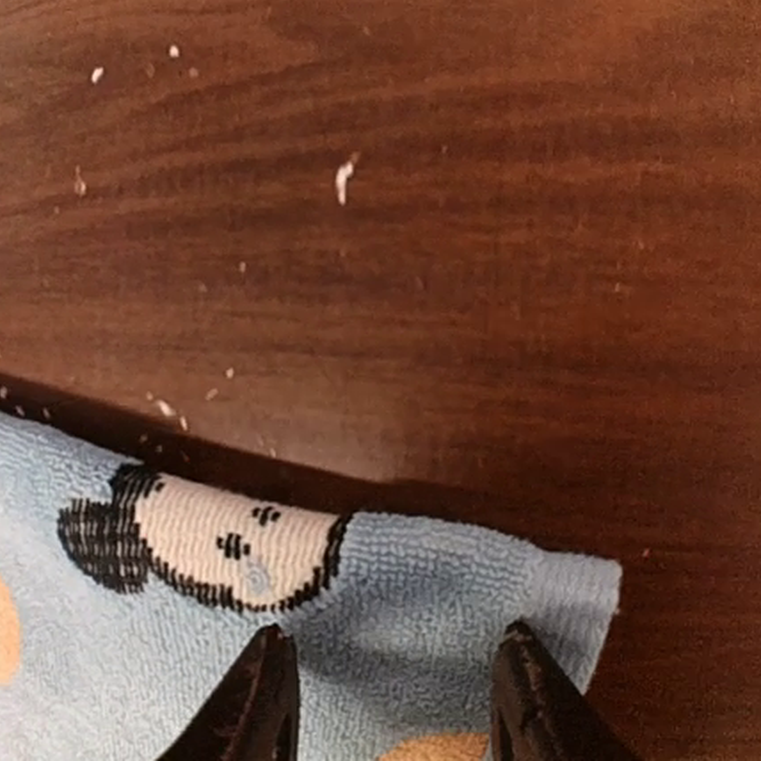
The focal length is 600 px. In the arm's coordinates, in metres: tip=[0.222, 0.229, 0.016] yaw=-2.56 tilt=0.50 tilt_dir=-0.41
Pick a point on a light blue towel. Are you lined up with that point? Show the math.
Light blue towel: at (57, 592)
Going straight down, the gripper lands at: (395, 650)
Gap right in the picture ≈ -0.081 m
Gap up in the picture ≈ -0.005 m, ignoring height (the point only appears above the landing spot because of the viewpoint)
Picture right, in the arm's axes = (cos(yaw), sin(yaw)) = (cos(-2.56), sin(-2.56)) = (-0.836, -0.549)
Picture up, in the arm's axes = (-sin(yaw), cos(yaw)) = (0.549, -0.836)
Move = gap right × picture right + gap up × picture up = -0.081 × (-0.836, -0.549) + (-0.005) × (0.549, -0.836) = (0.065, 0.049) m
Target = tip + move = (0.222, 0.229) + (0.065, 0.049) = (0.287, 0.278) m
Distance to move = √(0.065² + 0.049²) = 0.081 m
Lined up (within 0.02 m)? 0.081 ≥ 0.02, so no
